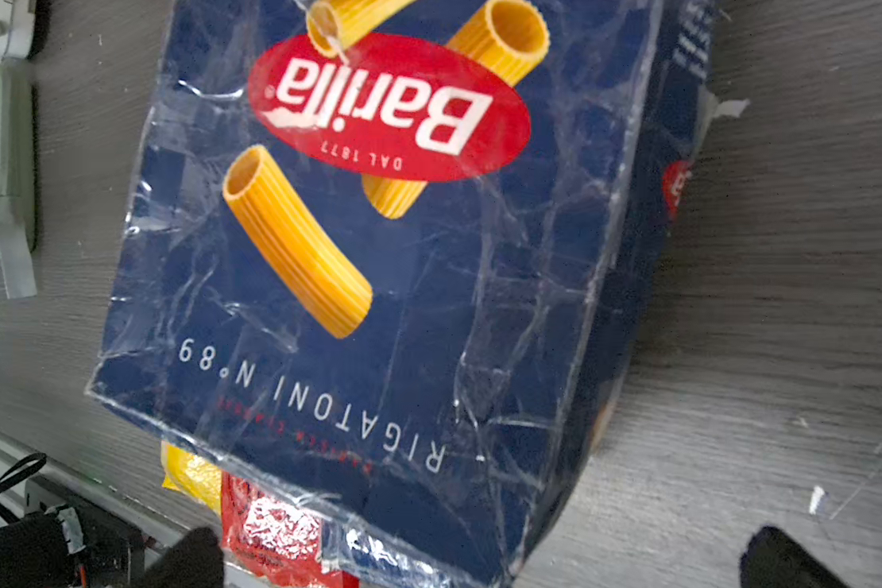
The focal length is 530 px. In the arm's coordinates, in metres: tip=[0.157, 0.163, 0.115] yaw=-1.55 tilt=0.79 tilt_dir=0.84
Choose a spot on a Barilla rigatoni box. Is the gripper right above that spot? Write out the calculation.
Barilla rigatoni box: pixel (418, 145)
Going straight down, the gripper lands at: (562, 494)
Error right in the image ≈ -0.037 m
Error up in the image ≈ 0.077 m
Image right, in the arm's axes = (cos(yaw), sin(yaw)) = (cos(-1.55), sin(-1.55)) = (0.021, -1.000)
Image up, in the arm's axes = (-sin(yaw), cos(yaw)) = (1.000, 0.021)
Move = error right · image right + error up · image up = -0.037 · (0.021, -1.000) + 0.077 · (1.000, 0.021) = (0.076, 0.039) m
Goal = tip + move = (0.157, 0.163) + (0.076, 0.039) = (0.233, 0.202) m
Length of the move = √(0.076² + 0.039²) = 0.085 m
Lined up (within 0.02 m)? 0.085 ≥ 0.02, so no
